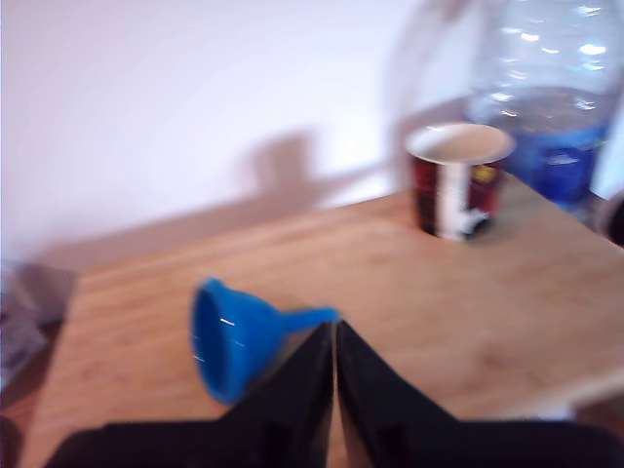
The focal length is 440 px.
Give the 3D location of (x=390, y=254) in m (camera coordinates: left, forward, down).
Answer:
(-0.053, 0.343, 0.009)

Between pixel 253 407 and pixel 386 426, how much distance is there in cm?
2.7

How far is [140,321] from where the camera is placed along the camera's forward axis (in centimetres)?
31.8

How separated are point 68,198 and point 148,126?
0.111 meters

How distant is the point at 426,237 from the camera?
35.6cm

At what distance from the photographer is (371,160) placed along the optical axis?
45.9cm

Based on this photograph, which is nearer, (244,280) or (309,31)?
(244,280)

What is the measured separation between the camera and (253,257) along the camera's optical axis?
360mm

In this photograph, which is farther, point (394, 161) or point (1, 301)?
point (394, 161)

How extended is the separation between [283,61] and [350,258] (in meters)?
0.191

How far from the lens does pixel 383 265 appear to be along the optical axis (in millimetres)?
335

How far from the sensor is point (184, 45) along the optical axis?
374 mm

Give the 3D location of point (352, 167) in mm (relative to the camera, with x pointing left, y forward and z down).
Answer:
(-31, 459, -80)

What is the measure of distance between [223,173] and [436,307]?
254 mm

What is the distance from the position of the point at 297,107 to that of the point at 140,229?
7.92 inches

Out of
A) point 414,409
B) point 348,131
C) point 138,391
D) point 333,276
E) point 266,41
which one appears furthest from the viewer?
point 348,131

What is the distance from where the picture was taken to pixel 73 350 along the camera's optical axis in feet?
0.995

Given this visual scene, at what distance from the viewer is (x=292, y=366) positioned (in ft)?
0.334

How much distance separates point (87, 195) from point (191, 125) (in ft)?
0.415

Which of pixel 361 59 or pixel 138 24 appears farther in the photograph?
pixel 361 59

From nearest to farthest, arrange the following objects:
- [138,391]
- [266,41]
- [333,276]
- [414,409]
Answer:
[414,409] → [138,391] → [333,276] → [266,41]

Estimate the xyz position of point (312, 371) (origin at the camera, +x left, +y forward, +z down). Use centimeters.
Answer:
(0.2, 9.8, 2.9)

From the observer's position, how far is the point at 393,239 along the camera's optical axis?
0.358 meters
